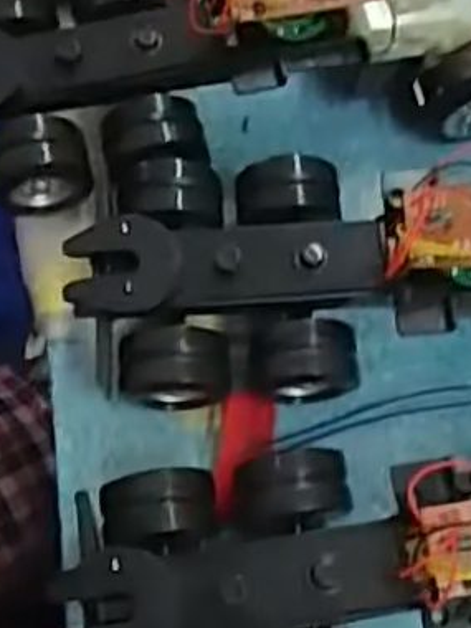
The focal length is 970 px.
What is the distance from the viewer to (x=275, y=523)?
0.852 feet

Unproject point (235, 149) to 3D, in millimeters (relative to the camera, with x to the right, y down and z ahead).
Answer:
(0, -57, 342)

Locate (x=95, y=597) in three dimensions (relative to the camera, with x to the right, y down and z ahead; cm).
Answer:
(-3.7, 7.4, 24.9)

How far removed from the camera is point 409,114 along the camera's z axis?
13.10 inches

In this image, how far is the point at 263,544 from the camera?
25.6 centimetres

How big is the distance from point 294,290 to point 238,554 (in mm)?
77

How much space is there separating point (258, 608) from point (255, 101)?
0.573 ft

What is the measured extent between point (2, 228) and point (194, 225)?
1.126 feet

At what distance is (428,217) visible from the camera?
264 mm

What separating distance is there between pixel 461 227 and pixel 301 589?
0.351 feet

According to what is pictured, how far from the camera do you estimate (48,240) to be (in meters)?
0.322

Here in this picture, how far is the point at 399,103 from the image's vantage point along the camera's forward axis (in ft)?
1.088

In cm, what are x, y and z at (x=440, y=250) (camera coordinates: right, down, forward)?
(5.5, -1.7, 26.1)

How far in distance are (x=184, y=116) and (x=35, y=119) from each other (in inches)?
1.78

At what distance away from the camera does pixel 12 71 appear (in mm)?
300

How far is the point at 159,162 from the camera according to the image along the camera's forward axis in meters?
0.297

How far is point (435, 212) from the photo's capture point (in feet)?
0.867
